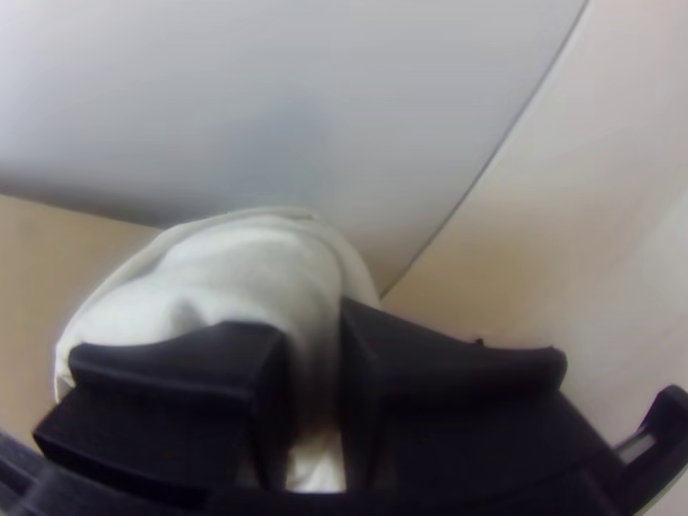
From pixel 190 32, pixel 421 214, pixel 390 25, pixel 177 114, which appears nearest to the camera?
pixel 190 32

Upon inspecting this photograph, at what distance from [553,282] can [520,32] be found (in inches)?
14.75

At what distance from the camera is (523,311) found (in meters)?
0.500

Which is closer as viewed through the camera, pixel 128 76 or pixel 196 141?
pixel 128 76

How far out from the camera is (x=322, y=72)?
33.1 cm

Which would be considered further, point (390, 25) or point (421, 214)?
point (421, 214)

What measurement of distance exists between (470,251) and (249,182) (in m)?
0.388

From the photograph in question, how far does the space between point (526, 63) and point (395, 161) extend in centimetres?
25.0

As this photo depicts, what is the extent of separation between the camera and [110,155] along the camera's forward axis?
1.135 feet

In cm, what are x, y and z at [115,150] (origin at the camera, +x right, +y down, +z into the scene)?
(-30.5, -13.6, 34.3)

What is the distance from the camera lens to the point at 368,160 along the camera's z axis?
444 mm

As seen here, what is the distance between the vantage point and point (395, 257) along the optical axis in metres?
0.638

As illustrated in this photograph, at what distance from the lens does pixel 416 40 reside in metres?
0.315

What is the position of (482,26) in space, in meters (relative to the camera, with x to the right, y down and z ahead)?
(0.179, -0.277, 0.304)

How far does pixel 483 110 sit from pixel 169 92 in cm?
41.7

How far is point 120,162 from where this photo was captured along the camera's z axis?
14.18 inches

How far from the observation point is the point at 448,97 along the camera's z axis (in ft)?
1.255
